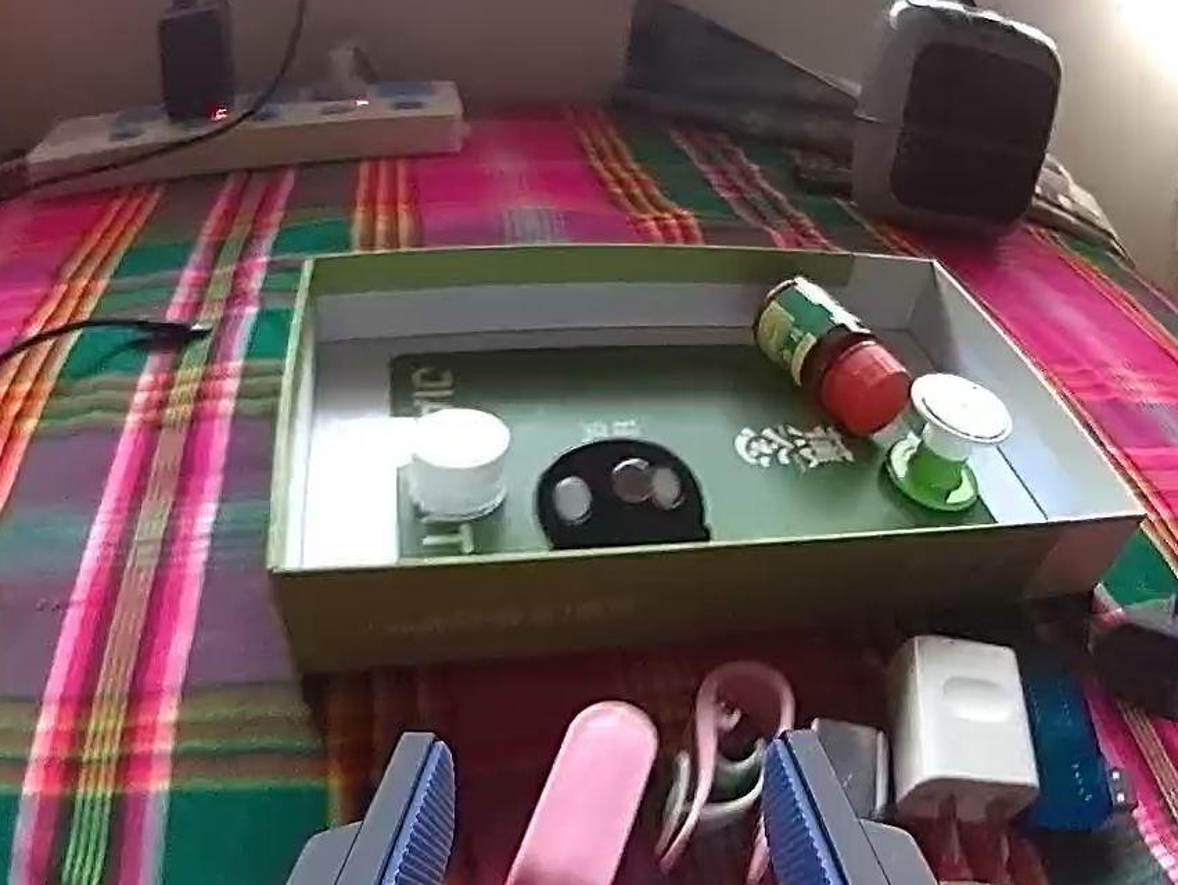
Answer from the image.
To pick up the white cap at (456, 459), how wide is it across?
Best guess: 2.5 cm.
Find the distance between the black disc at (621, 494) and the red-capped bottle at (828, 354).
Roughly 9.9 cm.
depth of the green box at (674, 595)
Its depth is about 19.5 cm.
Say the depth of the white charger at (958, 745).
The camera is 17.4 cm from the white charger at (958, 745).
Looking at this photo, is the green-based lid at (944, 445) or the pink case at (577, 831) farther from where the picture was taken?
I think the green-based lid.
